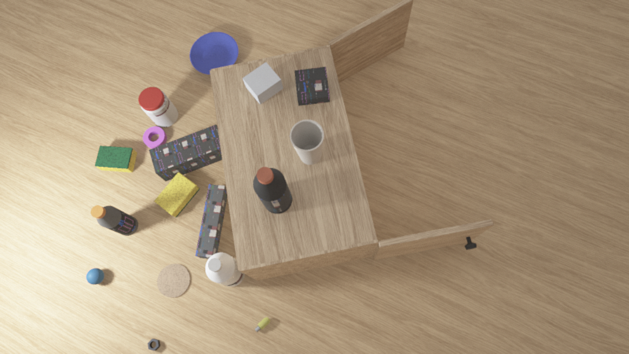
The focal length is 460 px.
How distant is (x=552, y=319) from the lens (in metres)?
1.095

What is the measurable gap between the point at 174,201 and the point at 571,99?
112.0 cm

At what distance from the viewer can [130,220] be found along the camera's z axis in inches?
46.73

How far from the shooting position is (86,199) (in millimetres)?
1266

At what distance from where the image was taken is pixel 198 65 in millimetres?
1359

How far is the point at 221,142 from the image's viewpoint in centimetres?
106.7

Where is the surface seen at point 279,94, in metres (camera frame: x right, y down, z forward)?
(-0.083, -0.198, 1.096)

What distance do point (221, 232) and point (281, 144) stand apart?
32.1 centimetres

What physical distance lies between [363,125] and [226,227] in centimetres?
47.1

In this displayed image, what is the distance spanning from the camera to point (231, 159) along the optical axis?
3.449ft

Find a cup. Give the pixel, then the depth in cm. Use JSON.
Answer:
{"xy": [307, 140], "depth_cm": 102.3}

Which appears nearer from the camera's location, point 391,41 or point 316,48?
point 316,48

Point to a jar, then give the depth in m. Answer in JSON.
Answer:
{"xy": [158, 107], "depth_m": 1.216}

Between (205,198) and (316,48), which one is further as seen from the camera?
(205,198)

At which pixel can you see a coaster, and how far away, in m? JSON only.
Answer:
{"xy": [173, 280], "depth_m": 1.177}

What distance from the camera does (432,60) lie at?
1.333m

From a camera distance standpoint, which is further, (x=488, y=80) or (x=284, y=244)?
(x=488, y=80)

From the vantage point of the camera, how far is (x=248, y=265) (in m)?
0.973

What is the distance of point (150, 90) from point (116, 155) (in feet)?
0.671

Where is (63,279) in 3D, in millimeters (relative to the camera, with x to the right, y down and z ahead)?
(-659, 270, 1200)

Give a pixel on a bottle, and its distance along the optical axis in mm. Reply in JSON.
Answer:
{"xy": [272, 189], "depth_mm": 872}
